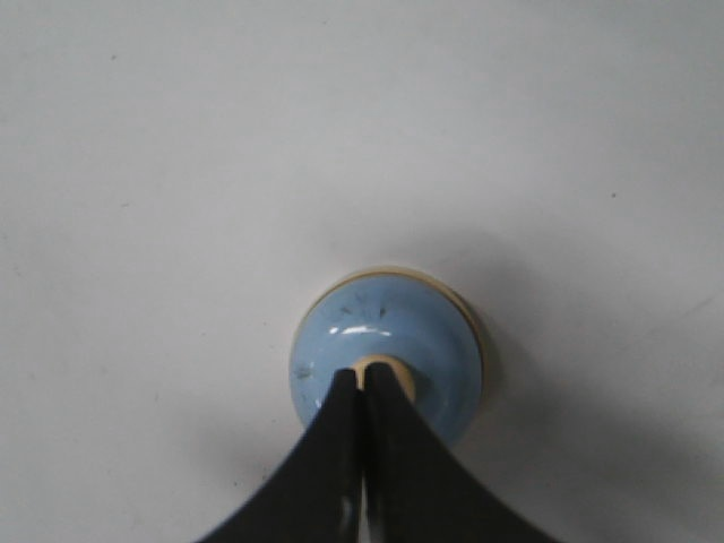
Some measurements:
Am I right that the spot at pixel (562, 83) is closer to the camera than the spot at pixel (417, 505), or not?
no
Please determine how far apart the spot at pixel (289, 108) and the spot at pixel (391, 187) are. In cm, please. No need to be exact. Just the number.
5
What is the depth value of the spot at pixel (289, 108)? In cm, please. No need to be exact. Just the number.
20
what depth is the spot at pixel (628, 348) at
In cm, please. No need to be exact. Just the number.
19
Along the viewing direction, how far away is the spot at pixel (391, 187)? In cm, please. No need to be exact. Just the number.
20
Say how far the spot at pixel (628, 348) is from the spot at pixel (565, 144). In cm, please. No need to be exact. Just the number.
7
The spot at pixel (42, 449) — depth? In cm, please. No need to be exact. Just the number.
20
